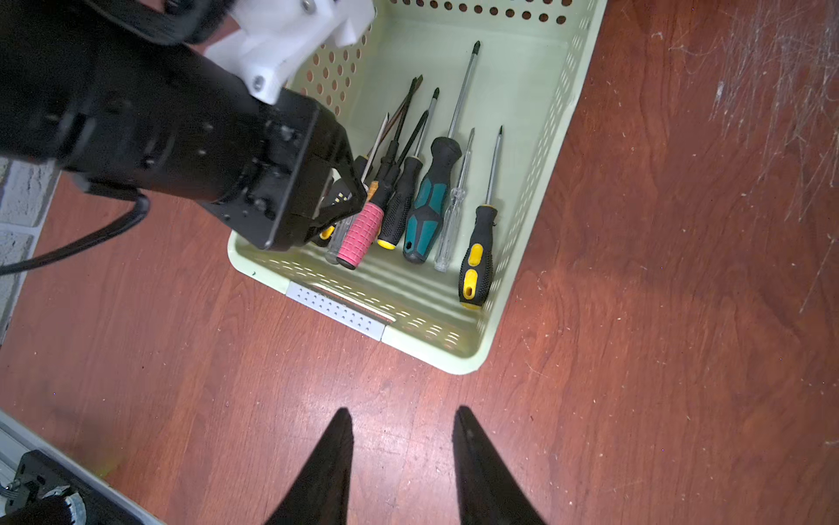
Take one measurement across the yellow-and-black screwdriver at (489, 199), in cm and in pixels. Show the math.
Physical span ≈ 15.5 cm
Edges: (470, 308), (502, 128)
Apparent span = √((502 − 470)² + (308 − 128)²) = 183 px
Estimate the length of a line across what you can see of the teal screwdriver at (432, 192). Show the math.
Physical span ≈ 17.3 cm
Edges: (413, 262), (464, 78)
Apparent span = √((464 − 413)² + (262 − 78)²) = 191 px
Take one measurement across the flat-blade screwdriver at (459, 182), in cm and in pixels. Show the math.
Physical span ≈ 12.8 cm
Edges: (441, 271), (470, 130)
Apparent span = √((470 − 441)² + (271 − 130)²) = 144 px
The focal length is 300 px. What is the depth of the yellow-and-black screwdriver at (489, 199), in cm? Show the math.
Distance = focal length × physical span ÷ apparent span = 300 × 15.5 ÷ 183 = 25.4 cm
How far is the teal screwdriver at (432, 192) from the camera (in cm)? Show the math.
Distance = focal length × physical span ÷ apparent span = 300 × 17.3 ÷ 191 = 27.2 cm
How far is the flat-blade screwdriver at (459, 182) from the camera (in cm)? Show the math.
Distance = focal length × physical span ÷ apparent span = 300 × 12.8 ÷ 144 = 26.7 cm
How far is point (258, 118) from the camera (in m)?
0.138
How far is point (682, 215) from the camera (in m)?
0.231
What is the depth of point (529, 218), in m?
0.181
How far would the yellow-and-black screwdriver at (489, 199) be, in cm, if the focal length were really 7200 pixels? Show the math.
Distance = focal length × physical span ÷ apparent span = 7200 × 15.5 ÷ 183 = 609.8 cm
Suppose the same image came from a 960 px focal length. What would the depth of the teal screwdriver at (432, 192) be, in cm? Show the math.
Distance = focal length × physical span ÷ apparent span = 960 × 17.3 ÷ 191 = 87.0 cm
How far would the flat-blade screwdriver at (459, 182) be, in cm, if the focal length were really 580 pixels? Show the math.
Distance = focal length × physical span ÷ apparent span = 580 × 12.8 ÷ 144 = 51.6 cm
